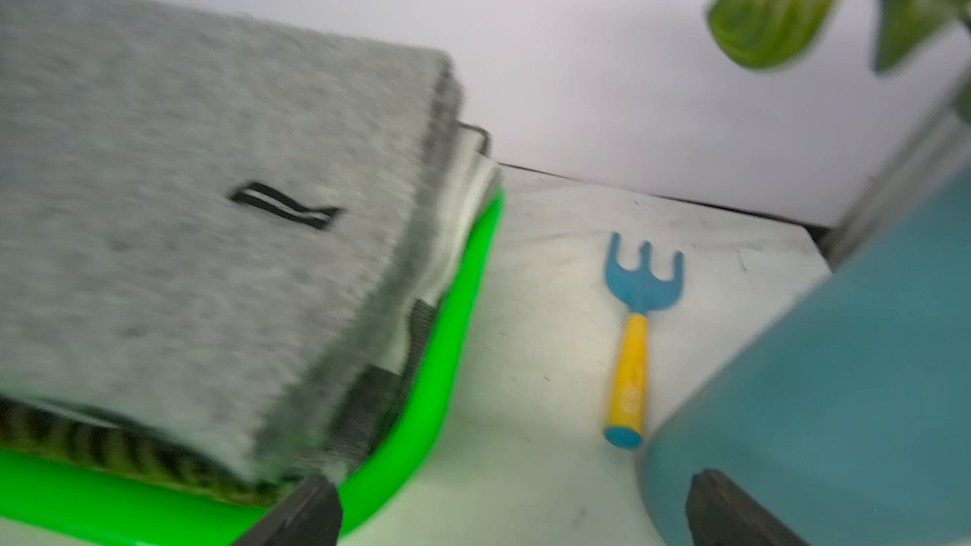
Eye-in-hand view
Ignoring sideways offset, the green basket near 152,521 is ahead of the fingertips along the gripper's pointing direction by 0.014 m.
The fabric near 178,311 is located 0.128 m from the end effector's fingertips.
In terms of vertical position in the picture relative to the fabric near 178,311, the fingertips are further down.
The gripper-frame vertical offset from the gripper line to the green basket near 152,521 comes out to 0.034 m down.
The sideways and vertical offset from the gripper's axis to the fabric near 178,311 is 0.117 m to the left and 0.022 m up.
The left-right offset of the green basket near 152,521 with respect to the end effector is 0.120 m to the left.
